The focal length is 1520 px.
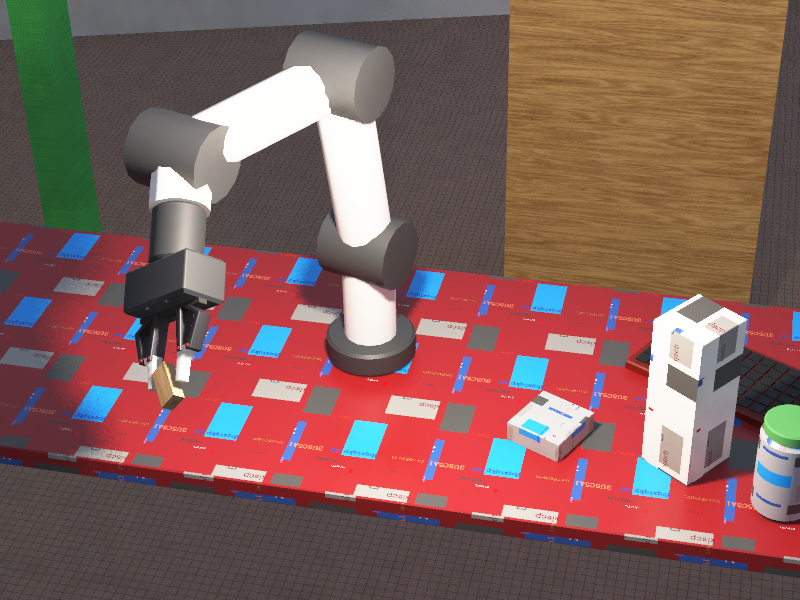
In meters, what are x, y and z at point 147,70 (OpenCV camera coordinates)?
(-0.830, -0.754, 4.990)

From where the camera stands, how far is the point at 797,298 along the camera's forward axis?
12.505 ft

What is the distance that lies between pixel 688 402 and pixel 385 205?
0.452 m

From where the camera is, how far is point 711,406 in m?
1.787

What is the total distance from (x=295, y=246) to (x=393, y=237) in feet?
7.071

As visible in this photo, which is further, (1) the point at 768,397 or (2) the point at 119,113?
(2) the point at 119,113

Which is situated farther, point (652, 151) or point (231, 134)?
point (652, 151)

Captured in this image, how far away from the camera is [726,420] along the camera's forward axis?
5.992ft

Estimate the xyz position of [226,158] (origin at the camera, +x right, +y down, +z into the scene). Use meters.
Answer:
(-0.199, -0.162, 1.744)

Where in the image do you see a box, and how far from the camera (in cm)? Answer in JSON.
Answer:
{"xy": [693, 388], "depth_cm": 175.2}

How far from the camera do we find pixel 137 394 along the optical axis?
200.5 cm

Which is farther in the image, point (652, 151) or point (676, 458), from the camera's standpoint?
point (652, 151)

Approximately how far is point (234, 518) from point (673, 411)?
156.8 centimetres

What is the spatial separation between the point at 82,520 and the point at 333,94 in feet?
5.553

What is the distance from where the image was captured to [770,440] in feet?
5.663

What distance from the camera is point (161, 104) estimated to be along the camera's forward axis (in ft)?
15.686

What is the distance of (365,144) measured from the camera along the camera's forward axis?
183.2 cm

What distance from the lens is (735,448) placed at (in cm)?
188.9
